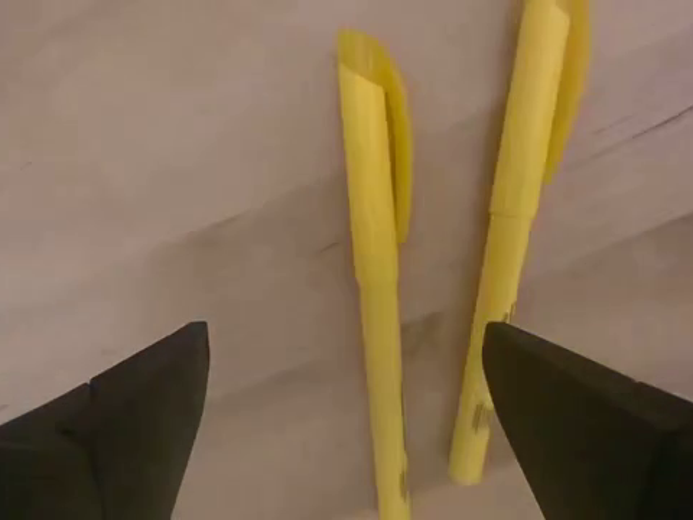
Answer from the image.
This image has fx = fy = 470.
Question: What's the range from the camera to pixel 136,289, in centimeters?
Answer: It's about 12.7 centimeters away.

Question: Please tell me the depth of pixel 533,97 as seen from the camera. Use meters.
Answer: Somewhere near 0.118 meters.

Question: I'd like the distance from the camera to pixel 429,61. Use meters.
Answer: It's roughly 0.125 meters from the lens.

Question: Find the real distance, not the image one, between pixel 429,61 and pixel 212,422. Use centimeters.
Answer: 11.7 centimeters or so.

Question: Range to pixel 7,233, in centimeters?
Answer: Looks like 12.2 centimeters.

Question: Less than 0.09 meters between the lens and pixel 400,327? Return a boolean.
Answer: False

